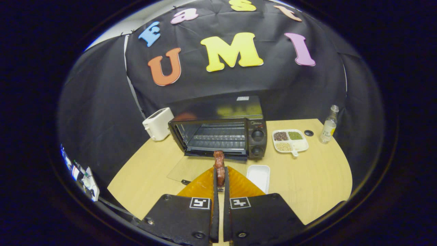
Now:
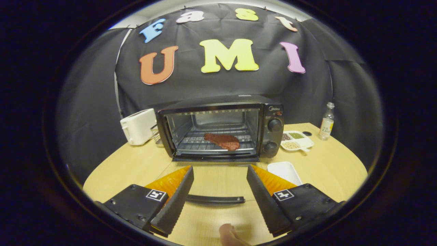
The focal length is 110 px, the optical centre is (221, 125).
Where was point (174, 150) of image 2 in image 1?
[185, 147]
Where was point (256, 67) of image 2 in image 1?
[261, 62]
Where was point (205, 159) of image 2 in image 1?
[208, 155]
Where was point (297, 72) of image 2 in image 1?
[306, 65]
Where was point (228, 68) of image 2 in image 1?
[232, 65]
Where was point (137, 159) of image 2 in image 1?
[159, 153]
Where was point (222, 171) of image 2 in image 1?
hidden
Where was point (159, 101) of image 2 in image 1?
[174, 100]
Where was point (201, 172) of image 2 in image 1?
[204, 164]
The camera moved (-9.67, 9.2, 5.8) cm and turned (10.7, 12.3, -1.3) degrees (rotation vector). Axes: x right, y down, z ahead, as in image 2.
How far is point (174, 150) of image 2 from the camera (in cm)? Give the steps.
Match in image 1: (185, 147)
Lens distortion: too large to triangulate
Depth: about 31.2 cm
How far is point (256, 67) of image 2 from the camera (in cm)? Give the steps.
Match in image 1: (261, 62)
Lens distortion: too large to triangulate
Depth: about 56.3 cm
